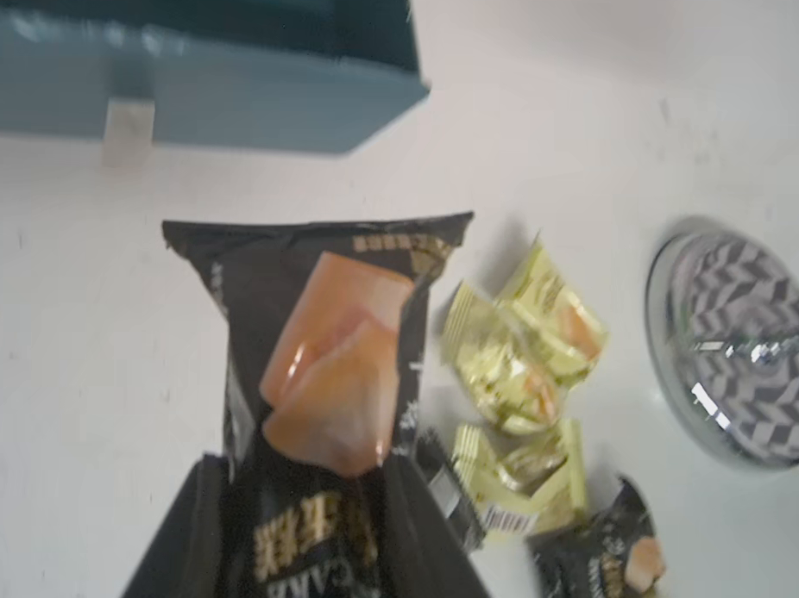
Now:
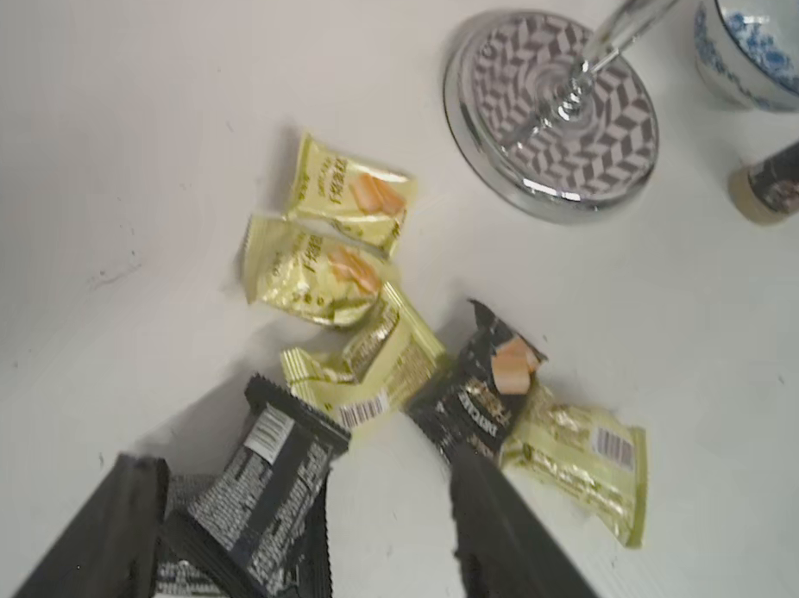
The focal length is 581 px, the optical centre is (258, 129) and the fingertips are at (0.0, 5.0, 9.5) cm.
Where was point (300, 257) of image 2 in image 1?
[505, 349]
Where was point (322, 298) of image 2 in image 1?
[500, 394]
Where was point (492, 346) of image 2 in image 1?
[635, 534]
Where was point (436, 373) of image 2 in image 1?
[569, 523]
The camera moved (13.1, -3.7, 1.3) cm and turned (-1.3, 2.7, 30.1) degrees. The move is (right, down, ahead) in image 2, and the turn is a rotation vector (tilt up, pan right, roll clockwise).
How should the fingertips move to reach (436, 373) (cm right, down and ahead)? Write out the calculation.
Same point in image 1: (569, 523)
Lens distortion: small
Without the rotation = (569, 523) rotated by (1.3, -2.7, -30.1) degrees = (677, 301)
Shift in x = 677 − 436 = 241 px
Pixels from centre = 677 − 258 = 419 px
Depth = (focal length × move right − pixels from centre × move ahead) / shift = (581 × 13.1 − 419 × 1.3) / 241 = (7611.1 − 544.7) / 241 = 7066.4 / 241 = 29.3 cm
Right of the camera ≈ 8.9 cm
Down from the camera ≈ 11.5 cm
Offset = (right, down, depth) − fingertips = (8.9, 11.5, 29.3) − (0.0, 5.0, 9.5) = (8.9, 6.5, 19.8) cm
Would the fingertips close on that exact spot? no
